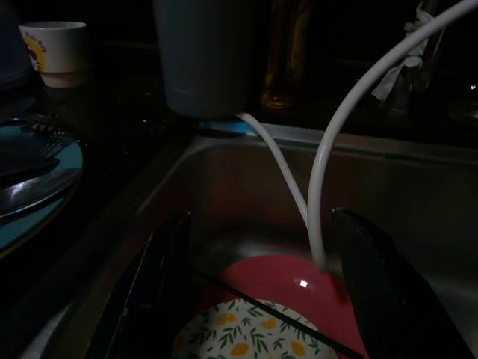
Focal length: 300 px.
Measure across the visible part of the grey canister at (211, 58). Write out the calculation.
Real size ~ 10.5 cm
Opposite edges: (160, 58), (249, 58)
Apparent size = 249 - 160 = 89 px
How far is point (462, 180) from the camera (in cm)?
35.6
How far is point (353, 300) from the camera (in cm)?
9.1
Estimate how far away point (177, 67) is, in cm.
34.5
